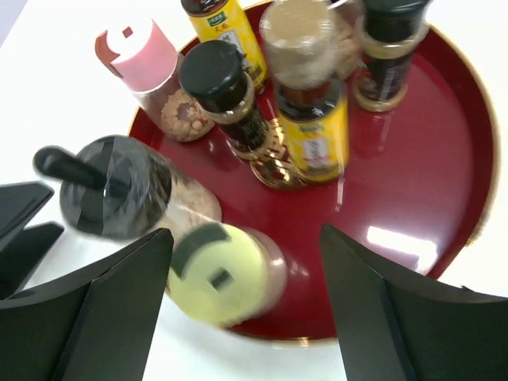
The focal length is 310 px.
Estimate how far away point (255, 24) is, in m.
0.309
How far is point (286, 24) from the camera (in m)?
0.121
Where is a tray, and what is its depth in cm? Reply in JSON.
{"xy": [409, 198], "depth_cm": 23.5}
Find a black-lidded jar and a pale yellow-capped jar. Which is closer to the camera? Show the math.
Black-lidded jar: pixel (214, 78), depth ≈ 18.3 cm
Pale yellow-capped jar: pixel (228, 271), depth ≈ 15.9 cm
Depths: 15.9 < 18.3
Closer: pale yellow-capped jar
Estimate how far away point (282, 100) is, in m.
0.161
